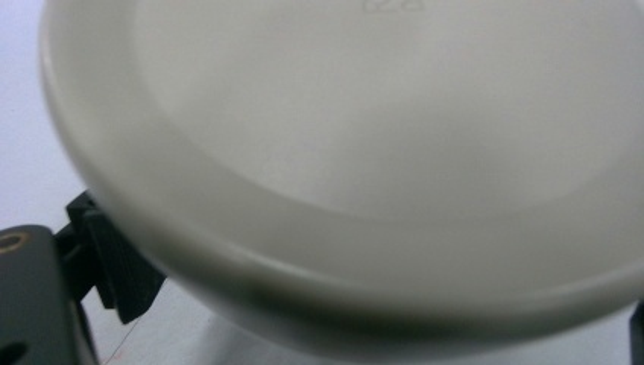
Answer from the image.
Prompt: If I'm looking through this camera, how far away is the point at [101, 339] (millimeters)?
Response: 121 millimeters

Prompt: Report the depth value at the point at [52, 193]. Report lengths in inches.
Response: 5.8 inches

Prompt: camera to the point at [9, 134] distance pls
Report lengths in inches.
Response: 6.2 inches

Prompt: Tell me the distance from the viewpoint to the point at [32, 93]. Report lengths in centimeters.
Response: 17.1 centimeters

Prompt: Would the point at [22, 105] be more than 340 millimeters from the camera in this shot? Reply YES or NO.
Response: NO

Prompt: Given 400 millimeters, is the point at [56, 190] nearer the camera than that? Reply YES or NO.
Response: YES

